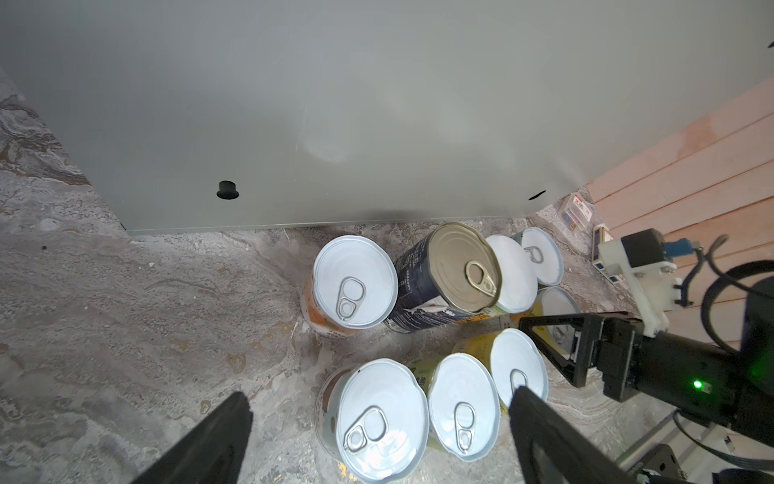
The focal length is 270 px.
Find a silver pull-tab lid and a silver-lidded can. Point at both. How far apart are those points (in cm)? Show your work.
Silver pull-tab lid: pixel (485, 284), depth ≈ 22.2 cm
Silver-lidded can: pixel (350, 286), depth ≈ 22.2 cm
Difference in the image plane ≈ 11.0 cm
Depth difference = 22.2 - 22.2 = 0.0 cm
Straight-line distance = √(difference in the image plane² + depth difference²) = √(11.0² + 0.0²) = 11.0 cm
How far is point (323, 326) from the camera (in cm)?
23.8
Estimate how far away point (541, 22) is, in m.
0.141
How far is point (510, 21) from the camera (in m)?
0.137
